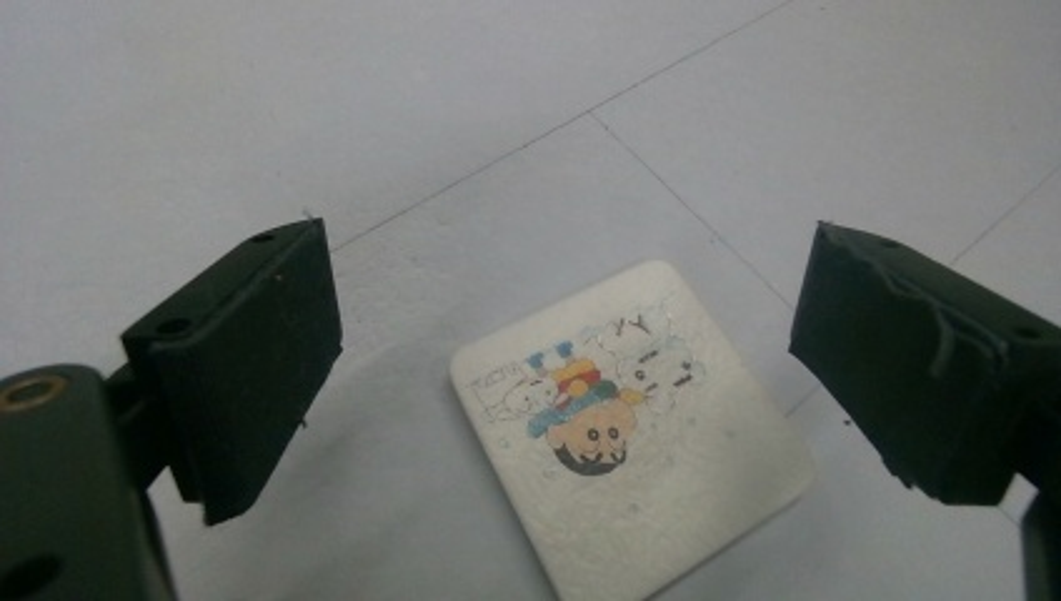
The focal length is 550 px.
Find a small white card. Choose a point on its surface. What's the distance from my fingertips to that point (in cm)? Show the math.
Where the fingertips would meet: at (554, 277), depth ~ 10.8 cm
Small white card: at (649, 457), depth ~ 10.9 cm
Forward = object depth - fingertip depth = 10.9 - 10.8 = 0.1 cm
Right of the fingertips ~ 1.9 cm
Down from the fingertips ~ 3.6 cm
Distance = sqrt(forward**2 + right**2 + down**2) = sqrt(0.1**2 + 1.9**2 + 3.6**2) = 4.1 cm
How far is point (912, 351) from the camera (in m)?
0.06
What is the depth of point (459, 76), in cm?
16.0
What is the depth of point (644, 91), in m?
0.16
